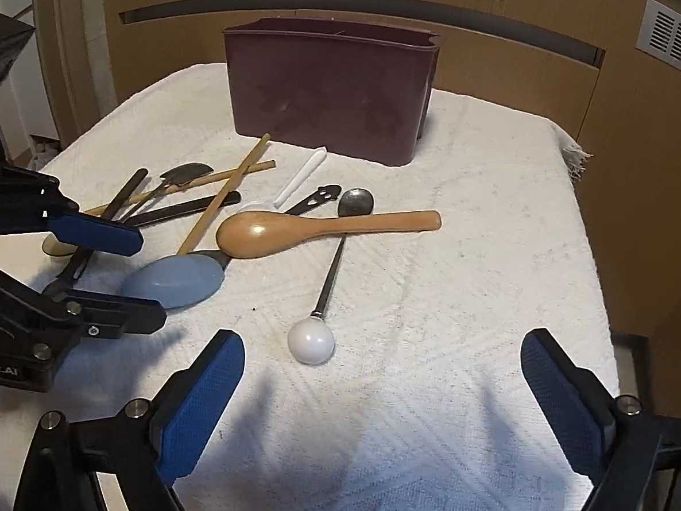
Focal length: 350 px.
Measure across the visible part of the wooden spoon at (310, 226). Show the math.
True span ~ 14.6 cm
Opposite edges: (216, 239), (436, 211)
Apparent span = sqrt((436 - 216)**2 + (239 - 211)**2) = 222 px
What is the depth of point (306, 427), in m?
0.135
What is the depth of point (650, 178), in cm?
44.3
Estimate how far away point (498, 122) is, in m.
0.402
